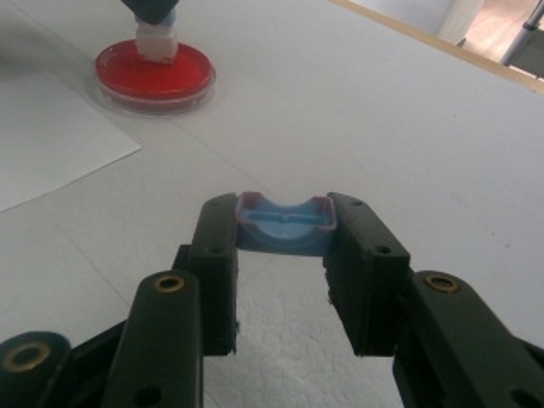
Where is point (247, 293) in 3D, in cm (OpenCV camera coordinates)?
(-1.0, 3.7, 15.5)

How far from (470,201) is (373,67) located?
0.160 metres

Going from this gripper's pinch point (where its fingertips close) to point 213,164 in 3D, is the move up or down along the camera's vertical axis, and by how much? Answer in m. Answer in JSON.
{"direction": "up", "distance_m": 0.029}

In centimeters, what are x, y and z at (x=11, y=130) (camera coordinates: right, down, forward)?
(-14.4, -4.1, 19.4)

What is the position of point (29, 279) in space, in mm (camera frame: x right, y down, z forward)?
(-96, 30, 140)

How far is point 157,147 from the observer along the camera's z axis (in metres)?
0.206

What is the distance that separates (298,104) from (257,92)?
0.031 m

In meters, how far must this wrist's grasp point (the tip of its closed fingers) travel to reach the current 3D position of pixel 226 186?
0.088

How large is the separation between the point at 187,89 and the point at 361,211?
175 mm

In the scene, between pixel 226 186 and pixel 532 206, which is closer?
pixel 226 186

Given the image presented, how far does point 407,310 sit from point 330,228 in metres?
0.024

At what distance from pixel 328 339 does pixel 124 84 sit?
183mm

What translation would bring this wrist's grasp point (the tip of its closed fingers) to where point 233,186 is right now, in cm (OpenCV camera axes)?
(-2.2, -1.6, 8.4)

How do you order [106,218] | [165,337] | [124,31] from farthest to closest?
1. [124,31]
2. [106,218]
3. [165,337]

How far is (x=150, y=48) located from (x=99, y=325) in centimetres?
17.7

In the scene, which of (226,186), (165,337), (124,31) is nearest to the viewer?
(165,337)

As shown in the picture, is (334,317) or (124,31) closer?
(334,317)

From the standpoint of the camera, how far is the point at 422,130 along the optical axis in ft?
0.887

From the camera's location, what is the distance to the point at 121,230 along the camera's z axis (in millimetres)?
164

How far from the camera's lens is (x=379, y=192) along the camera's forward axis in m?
0.215

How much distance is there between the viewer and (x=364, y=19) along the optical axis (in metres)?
0.406

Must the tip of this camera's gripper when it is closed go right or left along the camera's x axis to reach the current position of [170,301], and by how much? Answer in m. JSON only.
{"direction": "left", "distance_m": 0.017}

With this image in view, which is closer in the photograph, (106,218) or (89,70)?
(106,218)

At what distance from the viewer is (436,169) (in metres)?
0.241

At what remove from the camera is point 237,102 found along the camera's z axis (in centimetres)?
25.2

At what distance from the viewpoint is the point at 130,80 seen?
8.82 inches

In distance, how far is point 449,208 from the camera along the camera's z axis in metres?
0.217
